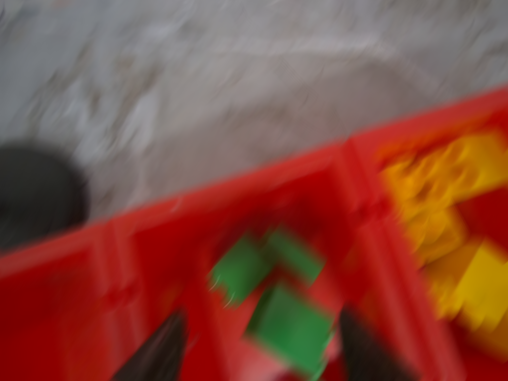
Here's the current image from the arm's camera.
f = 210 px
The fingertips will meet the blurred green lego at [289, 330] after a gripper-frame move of eighteen millimetres right, twenty-nine millimetres down and seventeen millimetres forward.
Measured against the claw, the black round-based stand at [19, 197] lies left.
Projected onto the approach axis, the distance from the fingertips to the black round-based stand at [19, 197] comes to ninety-four millimetres.
